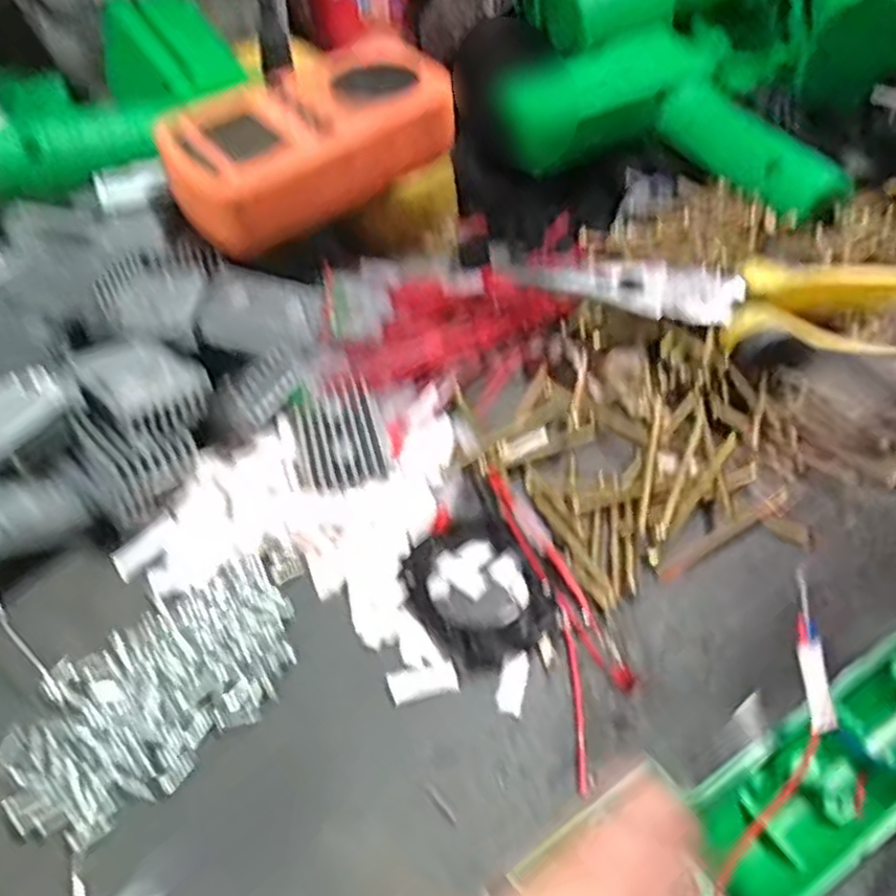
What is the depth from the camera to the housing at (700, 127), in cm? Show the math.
Opposite edges: (496, 110), (840, 167)
True size across the view ~ 17.5 cm
Size in the image = sqrt((840 - 496)**2 + (167 - 110)**2) = 349 px
Focal length ~ 780 px
Depth = focal length * true size / size in the image = 780 * 17.5 / 349 = 39.1 cm
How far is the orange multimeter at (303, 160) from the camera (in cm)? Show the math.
Opposite edges: (173, 198), (451, 87)
True size across the view ~ 13.5 cm
Size in the image = sqrt((451 - 173)**2 + (198 - 87)**2) = 299 px
Depth = focal length * true size / size in the image = 780 * 13.5 / 299 = 35.2 cm
